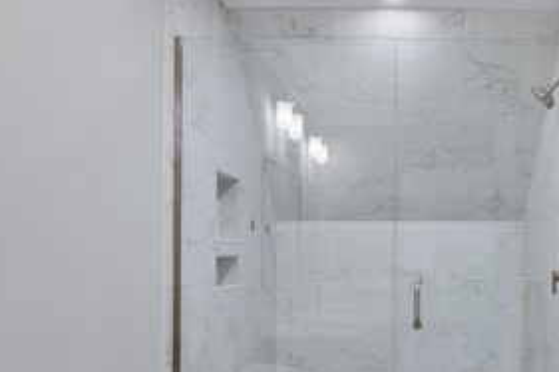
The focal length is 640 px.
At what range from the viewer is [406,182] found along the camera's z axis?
2.54 m

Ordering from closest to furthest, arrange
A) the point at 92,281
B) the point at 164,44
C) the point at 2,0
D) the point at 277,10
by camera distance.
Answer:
the point at 2,0, the point at 92,281, the point at 164,44, the point at 277,10

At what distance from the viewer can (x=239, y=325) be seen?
256 centimetres

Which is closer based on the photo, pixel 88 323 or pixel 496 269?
pixel 88 323

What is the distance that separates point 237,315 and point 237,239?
30 centimetres

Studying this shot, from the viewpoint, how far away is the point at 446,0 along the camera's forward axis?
2.75 metres

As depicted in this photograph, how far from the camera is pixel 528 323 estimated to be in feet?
8.03

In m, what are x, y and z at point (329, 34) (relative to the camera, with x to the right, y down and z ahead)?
(0.26, -0.73, 3.23)

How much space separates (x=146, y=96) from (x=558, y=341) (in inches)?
67.9

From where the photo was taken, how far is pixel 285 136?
8.97ft

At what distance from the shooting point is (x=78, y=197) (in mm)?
1735

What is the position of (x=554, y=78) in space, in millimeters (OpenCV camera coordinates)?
(1086, -431, 2452)

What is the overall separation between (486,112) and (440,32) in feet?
2.15

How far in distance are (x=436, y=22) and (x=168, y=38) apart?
4.38ft

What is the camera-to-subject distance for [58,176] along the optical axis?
1.65m

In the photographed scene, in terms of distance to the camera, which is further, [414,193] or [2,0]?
[414,193]

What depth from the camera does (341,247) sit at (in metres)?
2.55

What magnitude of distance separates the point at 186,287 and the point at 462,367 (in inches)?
44.9

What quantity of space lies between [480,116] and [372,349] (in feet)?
3.42

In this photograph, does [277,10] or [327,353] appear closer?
[327,353]

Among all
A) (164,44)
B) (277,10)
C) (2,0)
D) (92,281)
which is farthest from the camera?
(277,10)

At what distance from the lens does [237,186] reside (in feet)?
8.85

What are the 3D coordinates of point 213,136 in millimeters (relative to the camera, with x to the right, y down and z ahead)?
(-234, -181, 2593)
